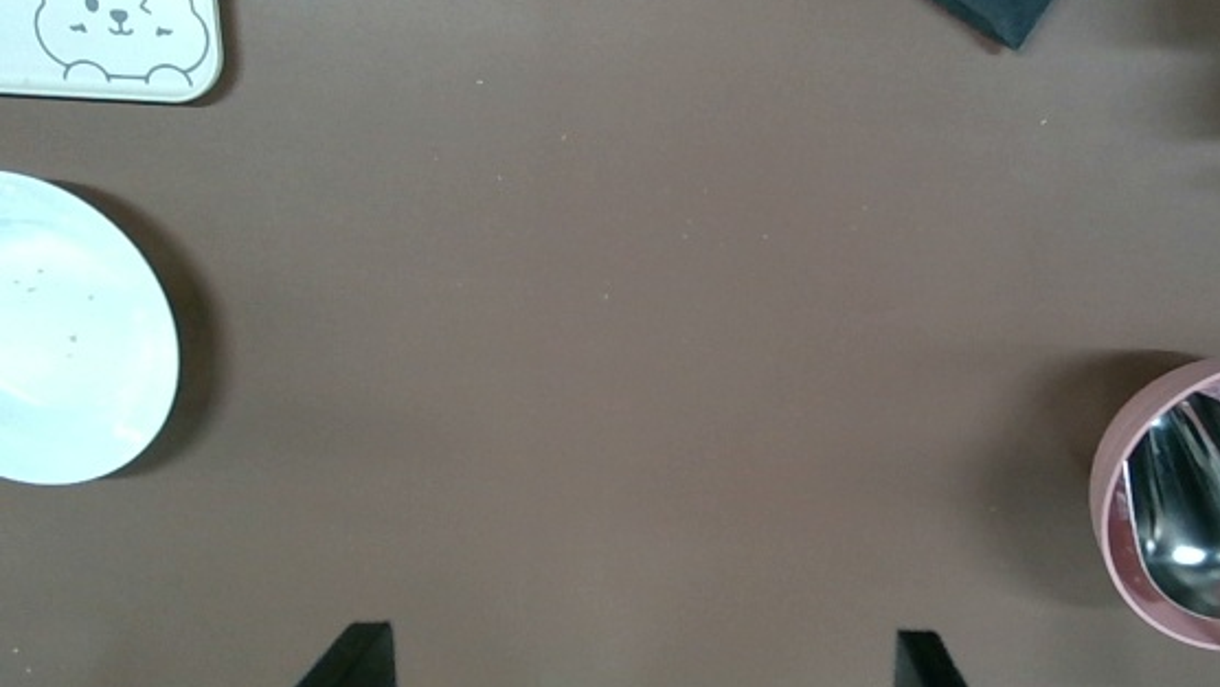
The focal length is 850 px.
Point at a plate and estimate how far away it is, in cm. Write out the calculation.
Position in the image: (91, 352)
Edge pixels: (89, 205), (89, 479)
Apparent span = 479 - 205 = 274 px
Physical span ≈ 20.0 cm
Distance = focal length * physical span / apparent span = 850 * 20.0 / 274 = 62.0 cm
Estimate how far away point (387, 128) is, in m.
0.573
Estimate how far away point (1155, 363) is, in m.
0.597
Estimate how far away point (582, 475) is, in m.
0.634
